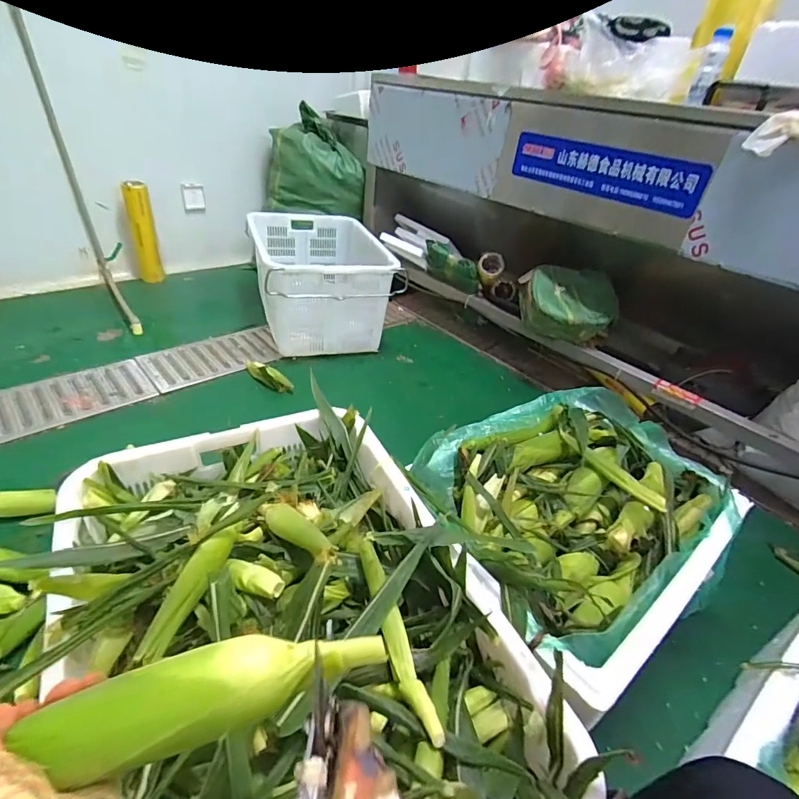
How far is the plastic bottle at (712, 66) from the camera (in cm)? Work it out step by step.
Endpoints: (727, 25), (694, 105)
Physical span ≈ 20.9 cm
Span in pixels = √((727 − 694)² + (105 − 25)²) = 87 px
Focal length ≈ 450 px
Distance from the camera = focal length × physical span / span in pixels = 450 × 20.9 / 87 = 108.1 cm
